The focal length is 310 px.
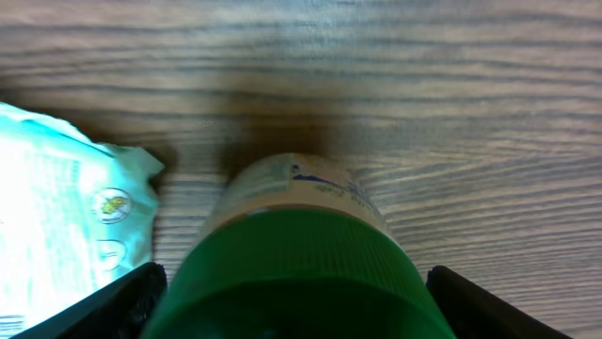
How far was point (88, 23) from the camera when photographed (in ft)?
0.371

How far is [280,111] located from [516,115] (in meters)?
0.098

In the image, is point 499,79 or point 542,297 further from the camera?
point 542,297

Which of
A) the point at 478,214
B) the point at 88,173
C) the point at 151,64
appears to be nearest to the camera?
the point at 88,173

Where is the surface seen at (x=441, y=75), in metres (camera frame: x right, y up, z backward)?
(0.057, 0.037, -0.121)

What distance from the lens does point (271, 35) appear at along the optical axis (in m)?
0.116

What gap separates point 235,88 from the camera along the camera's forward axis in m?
0.121

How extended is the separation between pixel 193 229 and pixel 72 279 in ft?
0.154

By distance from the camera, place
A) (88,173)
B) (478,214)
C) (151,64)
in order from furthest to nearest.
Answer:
(478,214)
(151,64)
(88,173)

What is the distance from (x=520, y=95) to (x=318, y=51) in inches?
3.35

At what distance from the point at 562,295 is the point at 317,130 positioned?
0.148m

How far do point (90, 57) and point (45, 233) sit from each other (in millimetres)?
67

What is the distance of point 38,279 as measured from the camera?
0.115 meters

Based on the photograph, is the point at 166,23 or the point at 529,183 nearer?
the point at 166,23

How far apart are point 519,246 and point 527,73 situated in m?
0.079

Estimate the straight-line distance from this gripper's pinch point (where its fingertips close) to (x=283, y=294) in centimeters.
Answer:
4.3

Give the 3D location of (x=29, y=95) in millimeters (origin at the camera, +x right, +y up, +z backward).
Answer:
(-106, 29, -120)

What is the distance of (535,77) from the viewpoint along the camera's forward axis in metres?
0.122

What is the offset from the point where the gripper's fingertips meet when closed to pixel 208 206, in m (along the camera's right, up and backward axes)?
(-0.039, 0.018, -0.039)

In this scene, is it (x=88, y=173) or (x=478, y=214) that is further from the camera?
(x=478, y=214)

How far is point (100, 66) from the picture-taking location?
117 millimetres

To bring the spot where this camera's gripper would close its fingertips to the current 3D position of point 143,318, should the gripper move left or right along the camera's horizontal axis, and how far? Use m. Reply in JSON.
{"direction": "left", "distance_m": 0.042}

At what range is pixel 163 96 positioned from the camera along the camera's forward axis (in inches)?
4.76

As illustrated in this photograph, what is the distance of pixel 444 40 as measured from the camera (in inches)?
4.64

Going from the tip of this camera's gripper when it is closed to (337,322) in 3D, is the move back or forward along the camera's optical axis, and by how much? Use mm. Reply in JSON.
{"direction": "back", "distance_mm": 41}

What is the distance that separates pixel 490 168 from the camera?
0.433 ft

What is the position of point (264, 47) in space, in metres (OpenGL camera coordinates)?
(-0.013, 0.046, -0.117)
